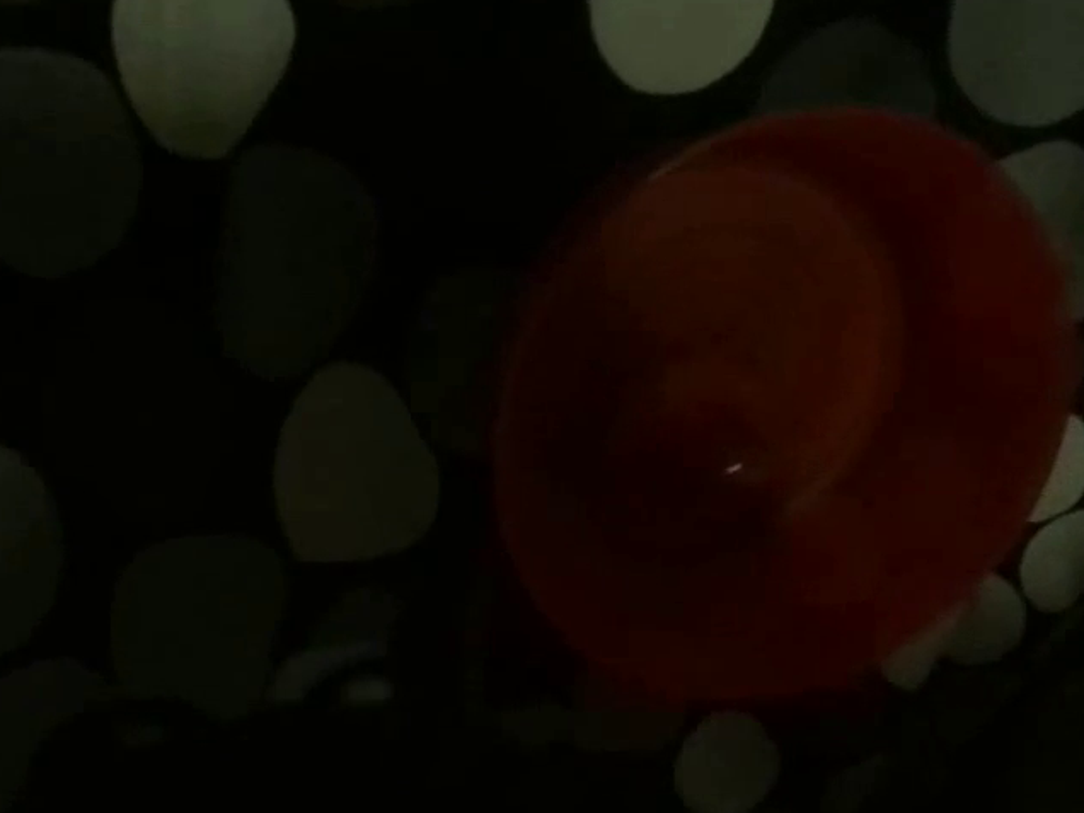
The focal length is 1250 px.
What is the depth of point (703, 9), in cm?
24.3
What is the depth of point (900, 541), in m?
0.27
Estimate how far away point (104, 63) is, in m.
0.23
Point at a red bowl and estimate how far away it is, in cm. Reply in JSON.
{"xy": [788, 413], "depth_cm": 28.2}
